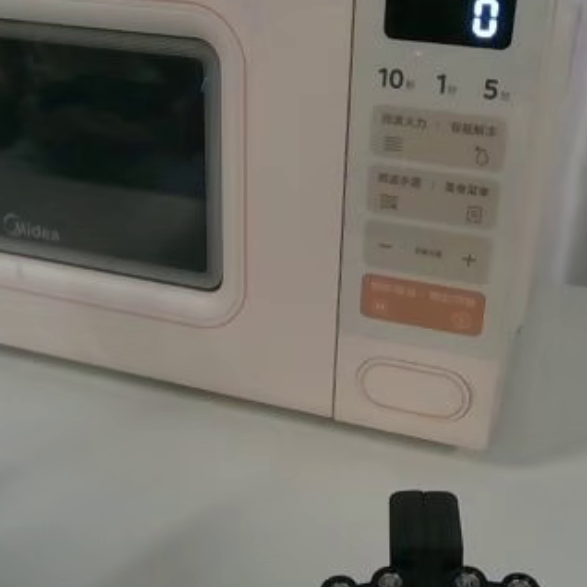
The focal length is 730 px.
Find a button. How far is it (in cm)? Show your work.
Pixel: (414, 388)
Edge pixels: (359, 378), (469, 399)
Size in pixels = √((469 - 359)² + (399 - 378)²) = 112 px
Real size ≈ 5.6 cm
Distance = focal length × real size / size in pixels = 730 × 5.6 / 112 = 36.5 cm
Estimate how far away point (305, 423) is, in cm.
39.7
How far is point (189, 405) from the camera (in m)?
0.41
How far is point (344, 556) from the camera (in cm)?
31.4
